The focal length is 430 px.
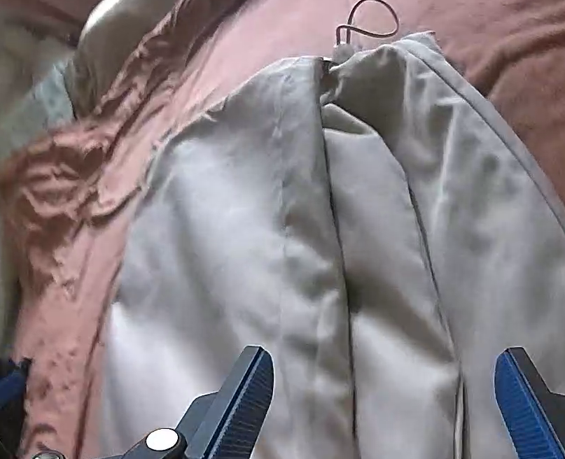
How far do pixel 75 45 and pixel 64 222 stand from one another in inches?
42.37

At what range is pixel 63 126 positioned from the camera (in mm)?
1159

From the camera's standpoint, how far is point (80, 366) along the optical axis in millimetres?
574

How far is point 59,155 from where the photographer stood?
1024mm

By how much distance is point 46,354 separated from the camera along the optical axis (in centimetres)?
75.1

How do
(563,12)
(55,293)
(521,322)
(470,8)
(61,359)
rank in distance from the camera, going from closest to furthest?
(521,322) → (563,12) → (470,8) → (61,359) → (55,293)

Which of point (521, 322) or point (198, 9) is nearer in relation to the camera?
point (521, 322)

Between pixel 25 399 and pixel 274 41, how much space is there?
0.779m

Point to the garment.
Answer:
(360, 303)

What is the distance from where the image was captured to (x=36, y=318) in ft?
3.012

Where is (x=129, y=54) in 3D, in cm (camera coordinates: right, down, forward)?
(-42.8, -45.9, 106.9)

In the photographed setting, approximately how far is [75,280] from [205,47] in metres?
0.497

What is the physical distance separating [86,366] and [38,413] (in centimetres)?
25.9

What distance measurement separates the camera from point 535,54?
8.14 inches

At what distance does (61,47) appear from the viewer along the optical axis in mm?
1516

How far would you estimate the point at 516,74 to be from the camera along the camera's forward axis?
0.212 meters

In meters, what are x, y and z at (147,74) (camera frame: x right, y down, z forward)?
(-0.318, -0.343, 0.924)

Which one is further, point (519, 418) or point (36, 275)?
point (36, 275)
